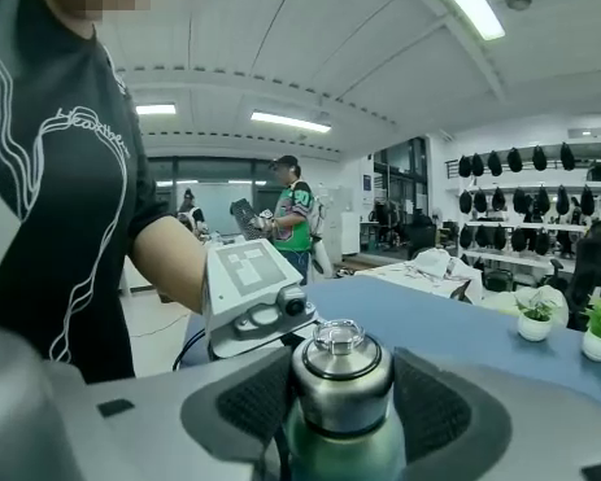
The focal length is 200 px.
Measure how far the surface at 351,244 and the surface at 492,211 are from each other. I get 3.183 meters.
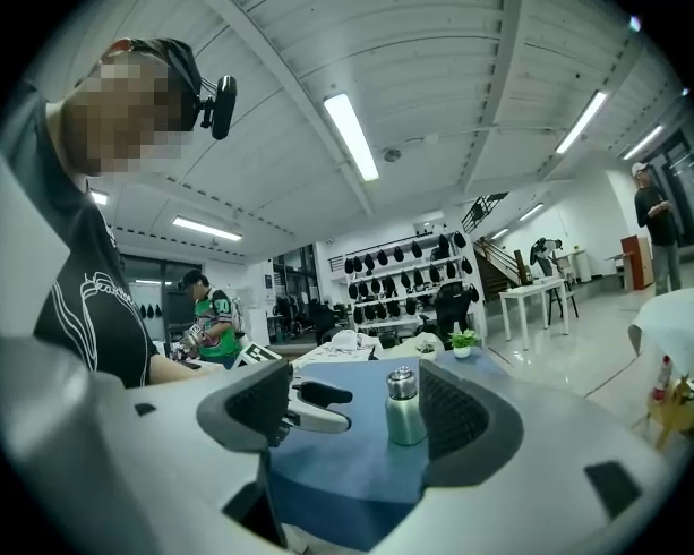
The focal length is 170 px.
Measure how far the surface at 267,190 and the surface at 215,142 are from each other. I get 1.038 meters.
